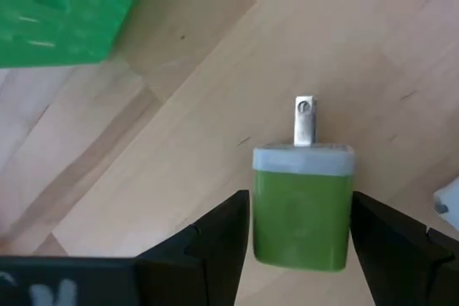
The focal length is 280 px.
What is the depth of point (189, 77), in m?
0.125
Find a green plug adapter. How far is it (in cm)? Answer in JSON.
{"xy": [301, 204], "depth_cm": 8.6}
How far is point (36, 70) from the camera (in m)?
0.144
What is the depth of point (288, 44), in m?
0.114
